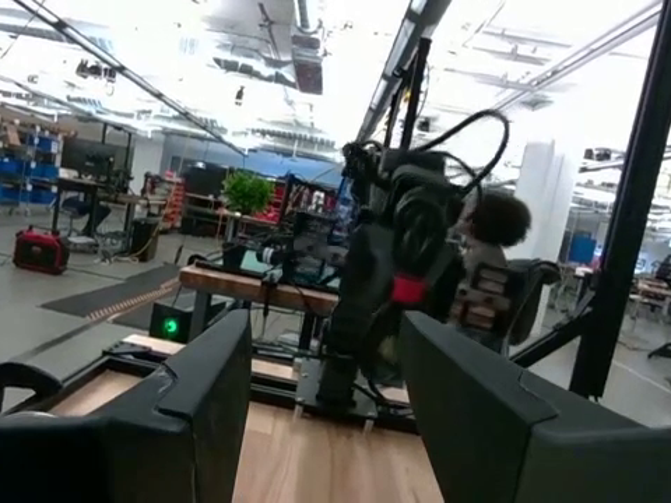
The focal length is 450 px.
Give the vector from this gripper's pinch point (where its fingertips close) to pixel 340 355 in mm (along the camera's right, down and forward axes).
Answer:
(6, 139, 582)

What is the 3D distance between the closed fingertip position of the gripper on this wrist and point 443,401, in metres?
0.033

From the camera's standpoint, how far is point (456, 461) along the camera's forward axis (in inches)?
3.17

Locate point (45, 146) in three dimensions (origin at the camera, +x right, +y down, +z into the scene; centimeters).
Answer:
(-343.9, -125.5, 505.9)

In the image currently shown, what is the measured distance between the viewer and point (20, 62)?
4826 millimetres

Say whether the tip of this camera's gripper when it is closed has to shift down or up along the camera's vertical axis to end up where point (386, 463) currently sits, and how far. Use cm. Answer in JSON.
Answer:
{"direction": "down", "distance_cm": 25.6}

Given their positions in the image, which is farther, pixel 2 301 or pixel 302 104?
pixel 302 104

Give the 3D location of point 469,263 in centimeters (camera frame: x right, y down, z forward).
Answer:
(10.3, 0.9, 36.4)

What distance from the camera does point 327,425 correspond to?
66.3 centimetres

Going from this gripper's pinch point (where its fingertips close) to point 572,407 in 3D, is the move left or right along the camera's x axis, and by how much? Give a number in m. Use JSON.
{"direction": "right", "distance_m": 0.033}

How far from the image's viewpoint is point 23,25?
4.524 metres

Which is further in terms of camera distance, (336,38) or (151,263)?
(151,263)

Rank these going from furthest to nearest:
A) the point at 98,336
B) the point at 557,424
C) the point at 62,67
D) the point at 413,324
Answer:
the point at 62,67 → the point at 98,336 → the point at 413,324 → the point at 557,424

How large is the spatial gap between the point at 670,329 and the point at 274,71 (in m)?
5.115

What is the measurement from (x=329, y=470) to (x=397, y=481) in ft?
0.281

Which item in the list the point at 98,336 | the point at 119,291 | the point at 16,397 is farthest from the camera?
the point at 119,291

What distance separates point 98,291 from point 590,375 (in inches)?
158.49

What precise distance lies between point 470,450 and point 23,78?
20.756ft

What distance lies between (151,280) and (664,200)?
5399 mm

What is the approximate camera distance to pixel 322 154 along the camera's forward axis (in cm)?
540.1

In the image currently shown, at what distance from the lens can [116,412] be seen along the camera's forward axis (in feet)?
0.186

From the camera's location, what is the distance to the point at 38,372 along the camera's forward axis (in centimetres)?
54.0

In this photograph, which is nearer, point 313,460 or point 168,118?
point 313,460

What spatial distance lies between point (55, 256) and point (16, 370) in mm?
4222

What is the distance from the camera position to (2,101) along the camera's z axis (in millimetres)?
4803

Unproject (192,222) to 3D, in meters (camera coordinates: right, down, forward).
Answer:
(-1.762, -0.352, 5.422)

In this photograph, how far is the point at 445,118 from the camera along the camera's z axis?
5.136 meters
